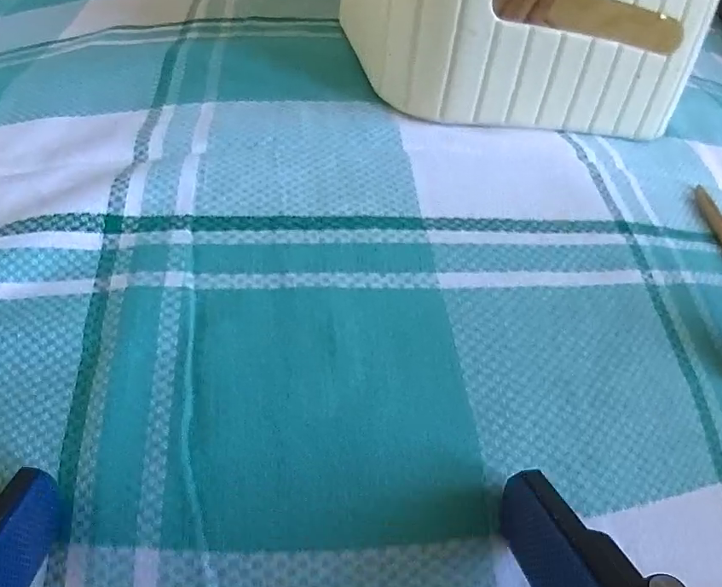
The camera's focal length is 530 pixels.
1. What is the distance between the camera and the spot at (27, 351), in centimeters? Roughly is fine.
12 centimeters
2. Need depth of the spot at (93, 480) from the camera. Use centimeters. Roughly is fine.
10 centimeters
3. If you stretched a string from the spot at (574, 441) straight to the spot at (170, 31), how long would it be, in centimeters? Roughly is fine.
27 centimeters
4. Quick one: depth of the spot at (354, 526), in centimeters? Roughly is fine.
10 centimeters
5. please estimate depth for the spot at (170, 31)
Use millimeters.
246 millimeters
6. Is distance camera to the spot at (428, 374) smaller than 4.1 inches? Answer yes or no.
no
